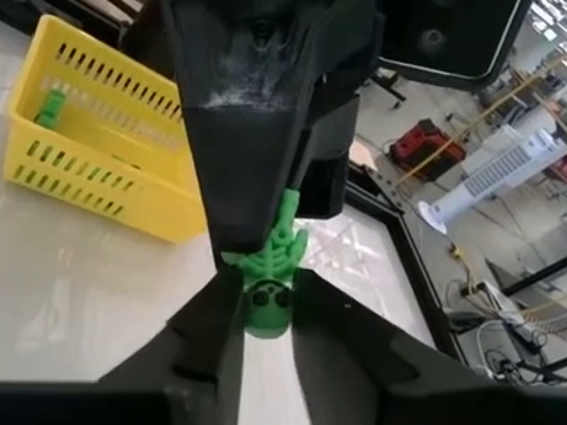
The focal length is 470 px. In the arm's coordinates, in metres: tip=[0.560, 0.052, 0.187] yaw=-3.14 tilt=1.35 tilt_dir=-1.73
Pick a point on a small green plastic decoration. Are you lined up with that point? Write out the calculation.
Small green plastic decoration: pixel (269, 265)
Spot straight below the gripper: (267, 287)
Error right in the image ≈ 0.000 m
Error up in the image ≈ 0.005 m
Image right, in the arm's axes = (cos(yaw), sin(yaw)) = (cos(-3.14), sin(-3.14)) = (-1.000, -0.002)
Image up, in the arm's axes = (-sin(yaw), cos(yaw)) = (0.002, -1.000)
Move = error right * image right + error up * image up = 0.000 * (-1.000, -0.002) + 0.005 * (0.002, -1.000) = (0.000, -0.005) m
New position = tip + move = (0.560, 0.052) + (0.000, -0.005) = (0.560, 0.047) m
Length of the move = sqrt(0.000^2 + (-0.005)^2) = 0.005 m
Lined up (within 0.02 m)? 0.005 < 0.02, so yes
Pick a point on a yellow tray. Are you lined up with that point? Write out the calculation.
Yellow tray: pixel (111, 163)
Spot straight below the gripper: (267, 287)
Error right in the image ≈ -0.028 m
Error up in the image ≈ 0.155 m
Image right, in the arm's axes = (cos(yaw), sin(yaw)) = (cos(-3.14), sin(-3.14)) = (-1.000, -0.002)
Image up, in the arm's axes = (-sin(yaw), cos(yaw)) = (0.002, -1.000)
Move = error right * image right + error up * image up = -0.028 * (-1.000, -0.002) + 0.155 * (0.002, -1.000) = (0.028, -0.155) m
New position = tip + move = (0.560, 0.052) + (0.028, -0.155) = (0.588, -0.103) m
Length of the move = sqrt(0.028^2 + (-0.155)^2) = 0.158 m
Lined up (within 0.02 m)? 0.158 >= 0.02, so no
